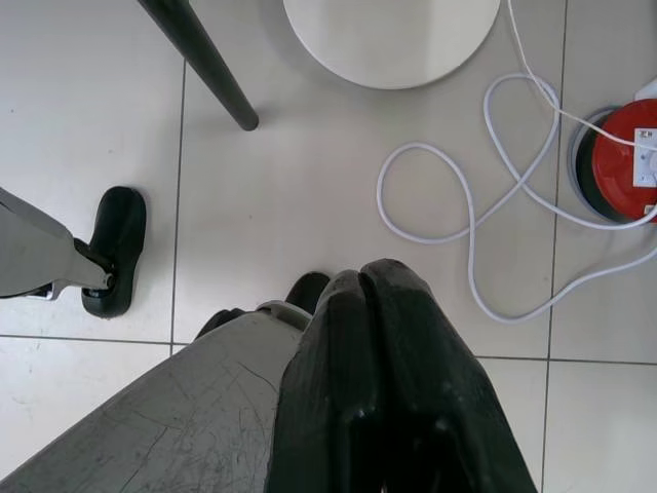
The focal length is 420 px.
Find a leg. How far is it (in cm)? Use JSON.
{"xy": [175, 15], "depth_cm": 32.4}
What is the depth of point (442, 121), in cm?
64.8
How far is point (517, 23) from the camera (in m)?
0.658
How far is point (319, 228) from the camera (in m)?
0.644
